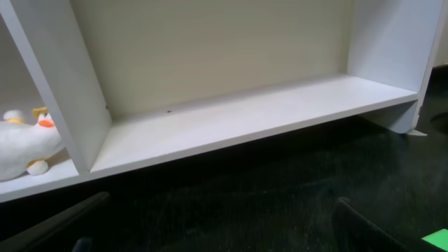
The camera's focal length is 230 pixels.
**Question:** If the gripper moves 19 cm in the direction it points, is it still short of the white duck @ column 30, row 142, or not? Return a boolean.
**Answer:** false

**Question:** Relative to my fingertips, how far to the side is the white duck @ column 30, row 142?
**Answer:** My estimate is 26.2 cm to the left.

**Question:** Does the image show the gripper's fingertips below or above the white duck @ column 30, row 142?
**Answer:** In the image, the gripper's fingertips are below the white duck @ column 30, row 142.

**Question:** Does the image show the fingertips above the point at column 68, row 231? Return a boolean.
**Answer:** True.

